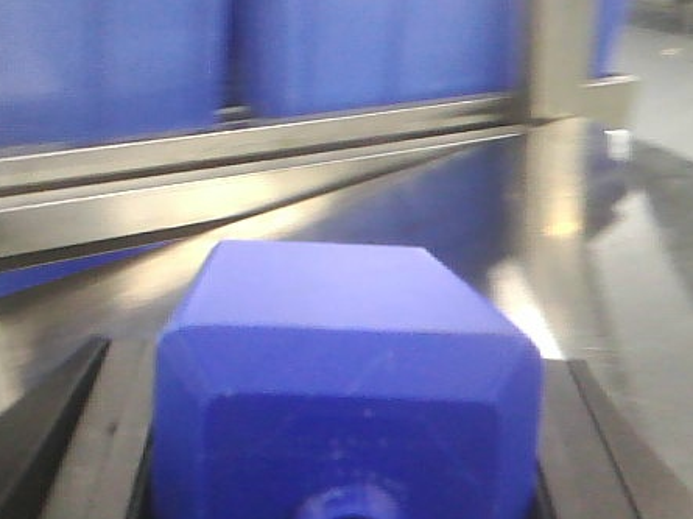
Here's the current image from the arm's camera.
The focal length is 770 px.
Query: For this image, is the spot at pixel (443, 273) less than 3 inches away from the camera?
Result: No.
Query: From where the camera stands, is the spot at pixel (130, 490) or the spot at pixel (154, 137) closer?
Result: The spot at pixel (130, 490).
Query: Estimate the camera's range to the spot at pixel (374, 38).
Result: 29.5 inches.
